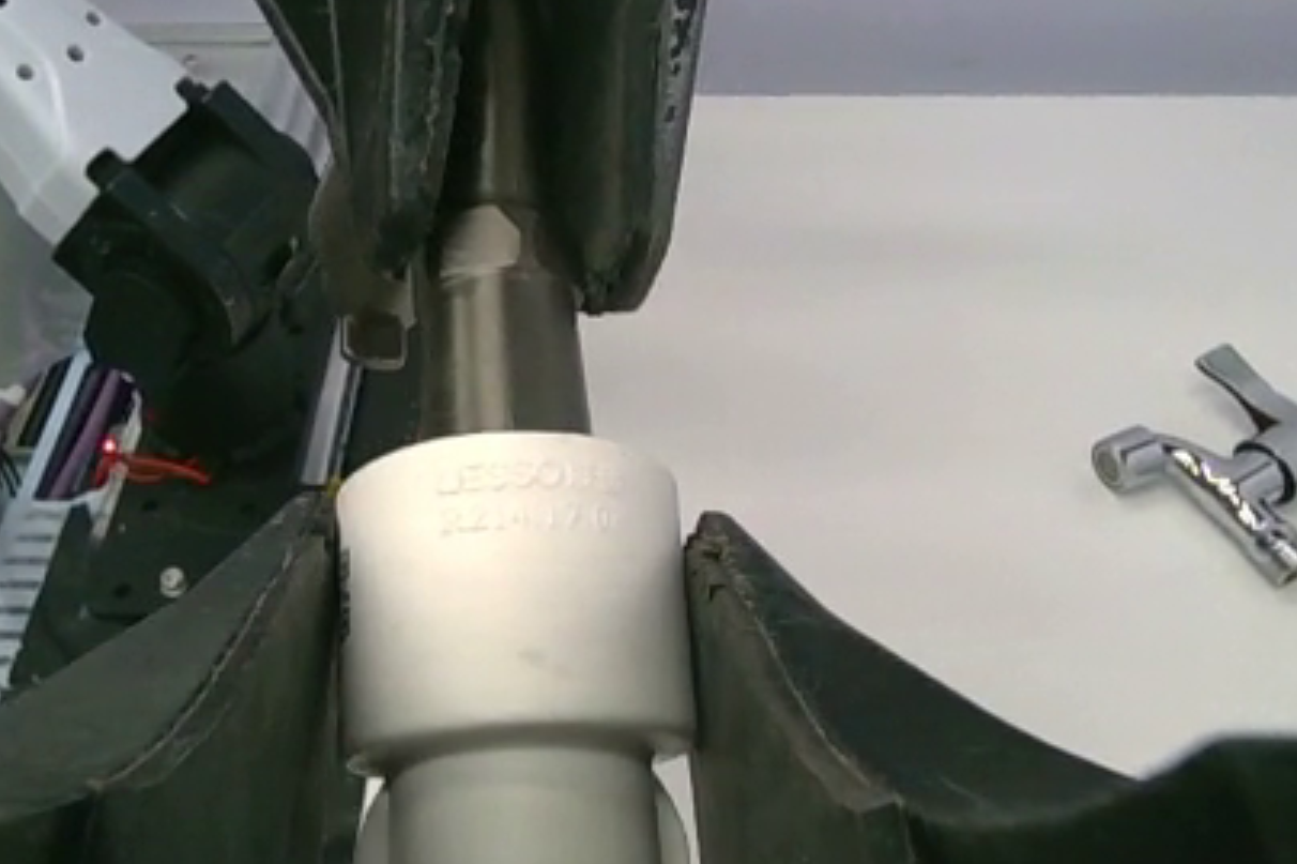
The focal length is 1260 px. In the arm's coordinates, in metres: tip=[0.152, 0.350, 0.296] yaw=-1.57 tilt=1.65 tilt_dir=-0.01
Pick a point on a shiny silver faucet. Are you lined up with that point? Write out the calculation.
Shiny silver faucet: at (1292, 448)
Where the gripper would land if lowered straight down: (514, 532)
Offset right in the image ≈ 0.282 m
Offset up in the image ≈ 0.221 m
Image right, in the arm's axes = (cos(yaw), sin(yaw)) = (cos(-1.57), sin(-1.57)) = (0.001, -1.000)
Image up, in the arm's axes = (-sin(yaw), cos(yaw)) = (1.000, 0.001)
Move = offset right × image right + offset up × image up = 0.282 × (0.001, -1.000) + 0.221 × (1.000, 0.001) = (0.221, -0.282) m
Goal = tip + move = (0.152, 0.350) + (0.221, -0.282) = (0.373, 0.068) m
Length of the move = √(0.221² + (-0.282)²) = 0.358 m
Lined up (within 0.02 m)? 0.358 ≥ 0.02, so no
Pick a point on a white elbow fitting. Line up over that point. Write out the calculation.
White elbow fitting: at (515, 669)
Where the gripper would land if lowered straight down: (514, 532)
Offset right in the image ≈ 0.001 m
Offset up in the image ≈ -0.031 m
Image right, in the arm's axes = (cos(yaw), sin(yaw)) = (cos(-1.57), sin(-1.57)) = (0.001, -1.000)
Image up, in the arm's axes = (-sin(yaw), cos(yaw)) = (1.000, 0.001)
Move = offset right × image right + offset up × image up = 0.001 × (0.001, -1.000) + (-0.031) × (1.000, 0.001) = (-0.031, -0.001) m
Goal = tip + move = (0.152, 0.350) + (-0.031, -0.001) = (0.121, 0.349) m
Length of the move = √((-0.031)² + (-0.001)²) = 0.031 m
Lined up to begin with (within 0.02 m)? 0.031 ≥ 0.02, so no
